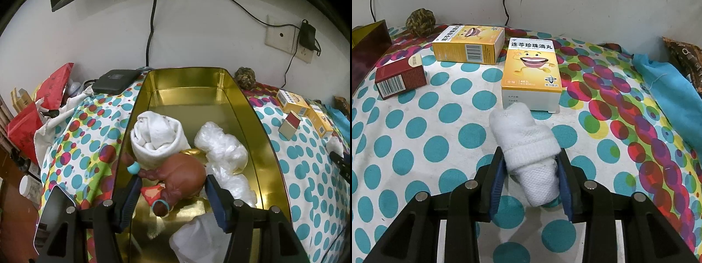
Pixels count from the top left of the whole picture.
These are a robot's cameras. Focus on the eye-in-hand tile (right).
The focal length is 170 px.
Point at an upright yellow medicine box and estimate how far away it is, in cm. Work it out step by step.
Position in the image: (530, 71)
Endpoints: (503, 71), (560, 77)
Apparent size = √((560 - 503)² + (77 - 71)²) = 57 px
Actual size ≈ 5.1 cm
Depth = focal length · actual size / apparent size = 170 · 5.1 / 57 = 15.2 cm
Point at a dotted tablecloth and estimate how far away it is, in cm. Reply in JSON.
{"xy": [420, 142], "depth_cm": 12.4}
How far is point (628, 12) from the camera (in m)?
0.209
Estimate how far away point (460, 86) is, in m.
0.170
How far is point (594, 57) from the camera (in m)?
0.234
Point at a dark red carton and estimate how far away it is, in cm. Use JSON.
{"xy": [400, 79], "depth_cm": 14.0}
